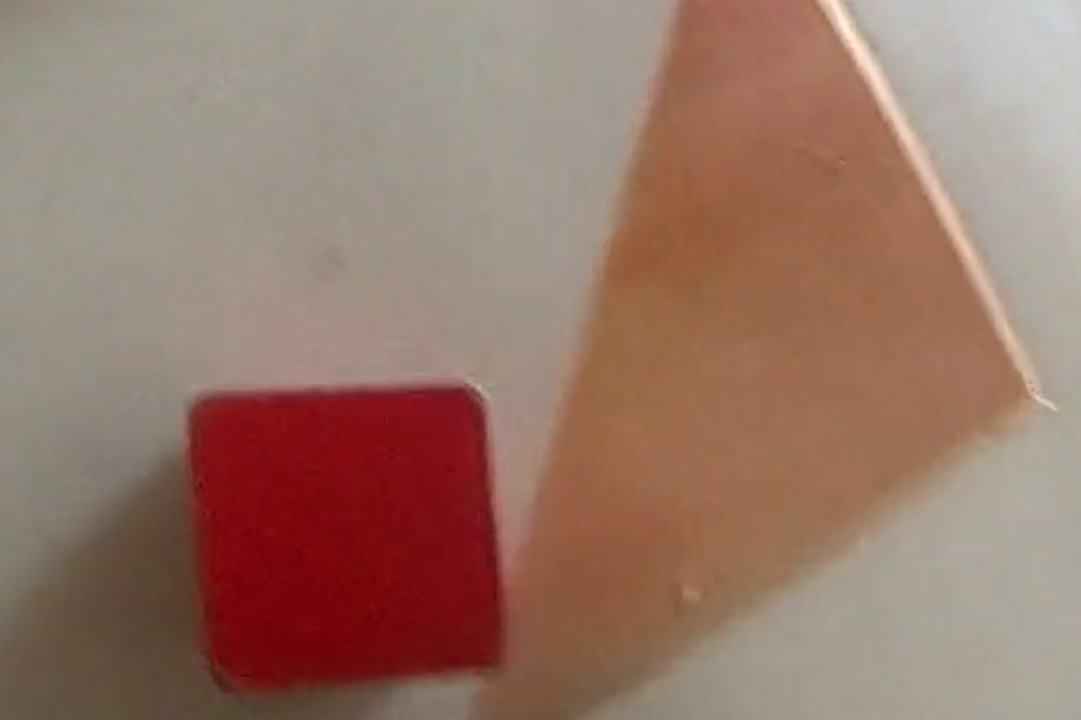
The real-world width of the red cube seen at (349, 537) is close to three centimetres.
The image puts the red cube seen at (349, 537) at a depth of eleven centimetres.
